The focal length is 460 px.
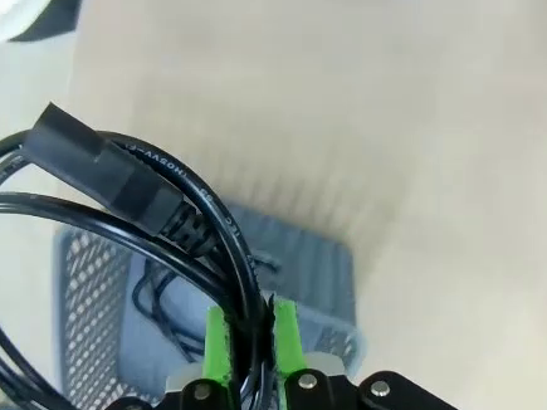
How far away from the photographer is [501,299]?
378 millimetres

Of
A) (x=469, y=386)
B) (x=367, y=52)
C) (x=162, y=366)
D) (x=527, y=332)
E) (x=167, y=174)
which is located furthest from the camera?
(x=162, y=366)

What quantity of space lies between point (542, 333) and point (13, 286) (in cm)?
198.1

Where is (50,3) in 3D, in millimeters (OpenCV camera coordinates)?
(-194, -179, 341)

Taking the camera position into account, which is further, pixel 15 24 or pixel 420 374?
pixel 420 374

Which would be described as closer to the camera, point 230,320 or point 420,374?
point 230,320

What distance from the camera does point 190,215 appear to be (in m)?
0.132

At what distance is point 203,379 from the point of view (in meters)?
0.109

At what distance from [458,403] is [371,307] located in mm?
163

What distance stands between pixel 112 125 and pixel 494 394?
1.541 ft

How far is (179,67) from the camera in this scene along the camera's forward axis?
13.99 inches

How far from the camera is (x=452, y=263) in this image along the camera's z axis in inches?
14.76

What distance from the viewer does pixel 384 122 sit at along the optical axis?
342 millimetres

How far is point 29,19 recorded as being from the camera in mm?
342

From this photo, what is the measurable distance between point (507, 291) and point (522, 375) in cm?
11.5

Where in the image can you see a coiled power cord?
(97, 164)

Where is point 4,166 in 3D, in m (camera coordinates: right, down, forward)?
(-0.086, -0.013, 0.129)

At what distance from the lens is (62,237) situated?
0.292 metres
